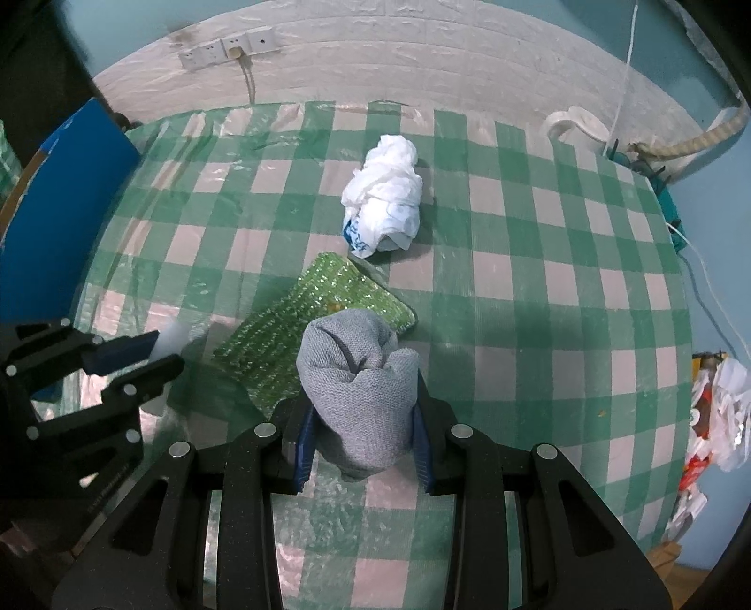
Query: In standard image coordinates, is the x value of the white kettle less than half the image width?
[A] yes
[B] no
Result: B
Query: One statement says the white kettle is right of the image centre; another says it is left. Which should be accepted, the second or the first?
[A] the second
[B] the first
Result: B
